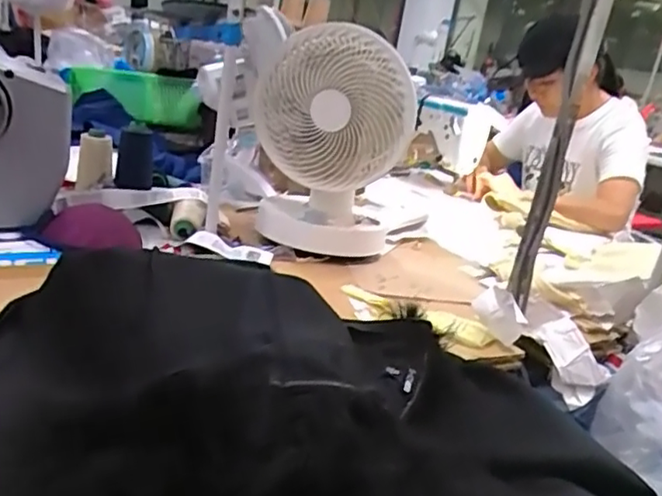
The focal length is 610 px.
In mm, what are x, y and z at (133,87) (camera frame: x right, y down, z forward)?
(-524, -428, 1620)

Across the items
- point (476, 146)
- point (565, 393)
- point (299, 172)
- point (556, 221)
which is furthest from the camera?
point (476, 146)

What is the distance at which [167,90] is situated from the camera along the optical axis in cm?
155.9

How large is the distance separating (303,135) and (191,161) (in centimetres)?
71.5

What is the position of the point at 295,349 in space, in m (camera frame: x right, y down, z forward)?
(-0.024, 0.068, 0.407)

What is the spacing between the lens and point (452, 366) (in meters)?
0.540

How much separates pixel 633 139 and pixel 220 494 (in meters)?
1.323

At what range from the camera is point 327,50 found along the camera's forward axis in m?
0.744

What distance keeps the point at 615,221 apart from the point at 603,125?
0.773 feet

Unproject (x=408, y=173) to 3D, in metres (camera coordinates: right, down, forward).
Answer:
(0.199, -0.192, 1.563)

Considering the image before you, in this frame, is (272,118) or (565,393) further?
(272,118)

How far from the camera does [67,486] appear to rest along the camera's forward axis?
0.309 meters

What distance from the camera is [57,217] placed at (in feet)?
2.699

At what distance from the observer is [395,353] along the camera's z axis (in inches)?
22.21

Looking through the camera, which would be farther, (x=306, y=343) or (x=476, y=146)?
(x=476, y=146)

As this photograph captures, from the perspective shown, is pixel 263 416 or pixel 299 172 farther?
pixel 299 172

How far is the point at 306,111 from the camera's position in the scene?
77.7cm

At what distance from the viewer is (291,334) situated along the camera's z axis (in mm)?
419

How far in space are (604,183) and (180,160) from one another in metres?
0.951

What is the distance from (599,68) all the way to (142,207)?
3.261 feet

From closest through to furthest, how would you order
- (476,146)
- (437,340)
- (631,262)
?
(437,340) → (631,262) → (476,146)

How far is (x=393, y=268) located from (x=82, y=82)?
3.674 feet

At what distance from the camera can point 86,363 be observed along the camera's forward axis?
1.583 ft
